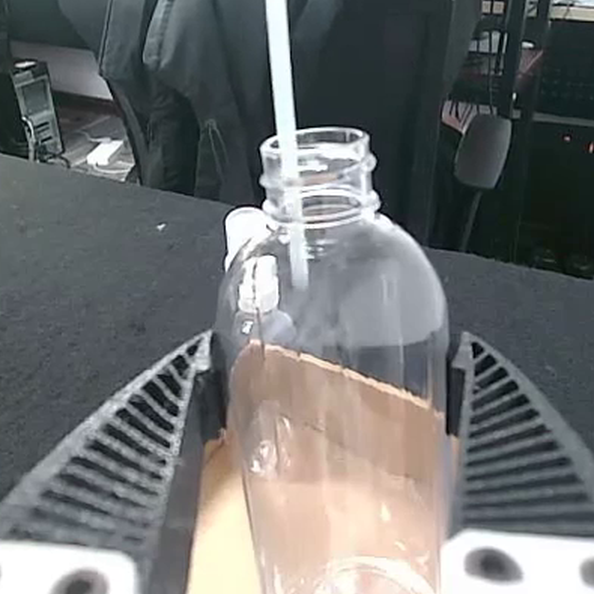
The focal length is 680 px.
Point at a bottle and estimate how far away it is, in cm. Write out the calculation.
Location: (336, 384)
Opposite edges: (226, 366), (444, 361)
Span in pixels = √((444 - 226)² + (366 - 361)²) = 218 px
Actual span ≈ 3.9 cm
Distance from the camera = focal length · actual span / span in pixels = 680 · 3.9 / 218 = 12.2 cm
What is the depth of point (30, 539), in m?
0.082
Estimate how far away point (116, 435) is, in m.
0.101
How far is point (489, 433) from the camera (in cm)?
10.0
